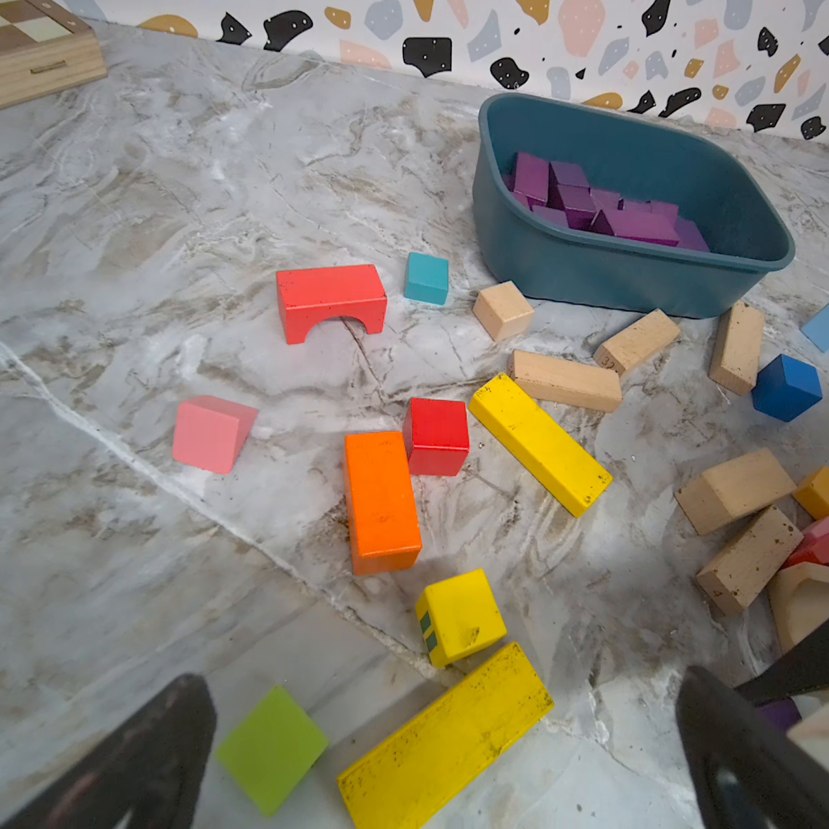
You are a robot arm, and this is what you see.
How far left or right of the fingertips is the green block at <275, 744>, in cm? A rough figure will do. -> Left by 6 cm.
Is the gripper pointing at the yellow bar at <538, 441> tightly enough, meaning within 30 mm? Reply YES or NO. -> NO.
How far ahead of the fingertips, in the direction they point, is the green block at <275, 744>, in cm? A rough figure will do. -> 4 cm.
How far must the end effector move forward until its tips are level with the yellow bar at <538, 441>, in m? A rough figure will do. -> 0.17 m.
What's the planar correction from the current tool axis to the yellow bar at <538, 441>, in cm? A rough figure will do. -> Right by 5 cm, then down by 4 cm.
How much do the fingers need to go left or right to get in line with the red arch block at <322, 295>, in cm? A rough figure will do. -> Left by 7 cm.
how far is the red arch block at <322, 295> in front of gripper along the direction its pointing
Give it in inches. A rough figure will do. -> 8 in.
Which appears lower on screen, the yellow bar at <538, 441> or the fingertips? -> The fingertips.
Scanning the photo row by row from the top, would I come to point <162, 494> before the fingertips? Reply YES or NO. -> YES.
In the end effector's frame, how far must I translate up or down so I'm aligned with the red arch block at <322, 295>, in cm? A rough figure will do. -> Up by 3 cm.
